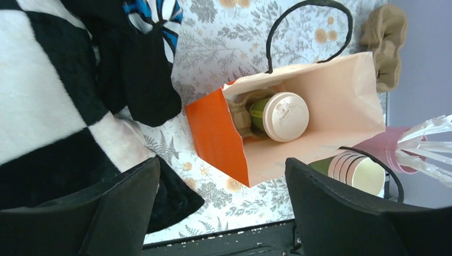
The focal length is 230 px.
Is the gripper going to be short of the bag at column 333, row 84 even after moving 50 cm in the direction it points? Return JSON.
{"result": false}
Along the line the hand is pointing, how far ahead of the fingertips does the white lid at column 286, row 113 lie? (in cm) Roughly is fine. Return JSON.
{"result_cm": 20}
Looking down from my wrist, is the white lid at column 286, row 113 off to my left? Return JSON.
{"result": false}
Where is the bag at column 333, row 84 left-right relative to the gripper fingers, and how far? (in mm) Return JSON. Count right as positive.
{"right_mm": 168}
